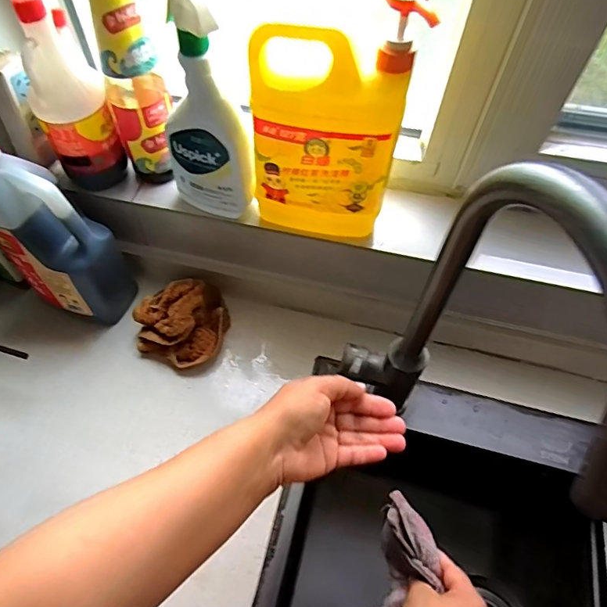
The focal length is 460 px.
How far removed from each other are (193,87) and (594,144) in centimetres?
44.4

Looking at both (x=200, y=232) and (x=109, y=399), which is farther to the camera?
(x=200, y=232)

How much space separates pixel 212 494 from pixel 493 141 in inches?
17.99

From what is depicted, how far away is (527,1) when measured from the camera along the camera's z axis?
1.389ft

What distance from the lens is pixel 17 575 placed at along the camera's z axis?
0.782ft

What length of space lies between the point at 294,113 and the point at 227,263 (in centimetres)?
32.3

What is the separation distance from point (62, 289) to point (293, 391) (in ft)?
1.284

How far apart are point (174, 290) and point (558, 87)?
46.9cm

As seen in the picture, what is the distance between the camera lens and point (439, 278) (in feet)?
1.252

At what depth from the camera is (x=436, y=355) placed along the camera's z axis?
67.6 cm

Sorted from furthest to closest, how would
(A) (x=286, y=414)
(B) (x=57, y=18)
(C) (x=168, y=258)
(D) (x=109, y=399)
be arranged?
(C) (x=168, y=258) → (D) (x=109, y=399) → (B) (x=57, y=18) → (A) (x=286, y=414)

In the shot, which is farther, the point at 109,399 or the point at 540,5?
the point at 109,399

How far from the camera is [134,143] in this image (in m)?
0.567

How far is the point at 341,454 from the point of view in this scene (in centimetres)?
40.8

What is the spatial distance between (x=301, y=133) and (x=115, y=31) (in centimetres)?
22.3

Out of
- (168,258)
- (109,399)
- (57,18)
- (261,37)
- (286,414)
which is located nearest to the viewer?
(286,414)

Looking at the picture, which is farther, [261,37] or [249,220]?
[249,220]

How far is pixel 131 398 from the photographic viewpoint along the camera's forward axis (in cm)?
60.6

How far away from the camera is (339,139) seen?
17.87 inches

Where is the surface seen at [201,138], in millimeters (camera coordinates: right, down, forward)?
(-112, -178, 500)

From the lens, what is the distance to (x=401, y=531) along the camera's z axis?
0.484 meters

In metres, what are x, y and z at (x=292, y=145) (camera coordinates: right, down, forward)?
(-0.013, -0.156, 0.468)

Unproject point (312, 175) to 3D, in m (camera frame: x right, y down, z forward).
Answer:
(0.007, -0.132, 0.491)
